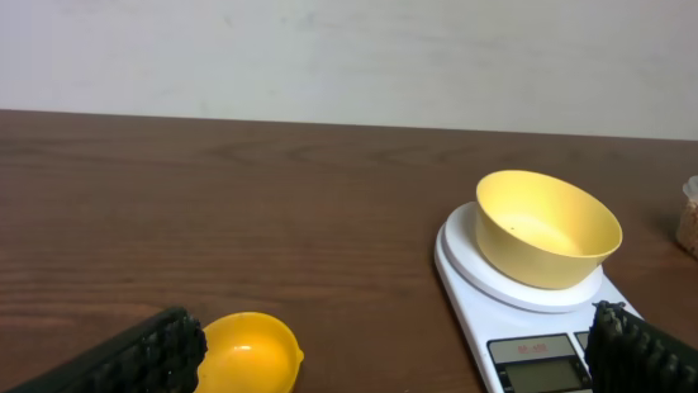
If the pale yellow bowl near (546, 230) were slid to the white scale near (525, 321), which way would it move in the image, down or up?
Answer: Down.
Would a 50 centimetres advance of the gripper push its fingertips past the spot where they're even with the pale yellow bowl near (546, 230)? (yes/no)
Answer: Yes.
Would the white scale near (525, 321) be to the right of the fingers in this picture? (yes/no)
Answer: Yes.
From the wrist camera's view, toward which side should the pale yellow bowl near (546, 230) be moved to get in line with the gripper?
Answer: Left.
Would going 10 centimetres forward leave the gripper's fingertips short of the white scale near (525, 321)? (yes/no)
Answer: Yes.
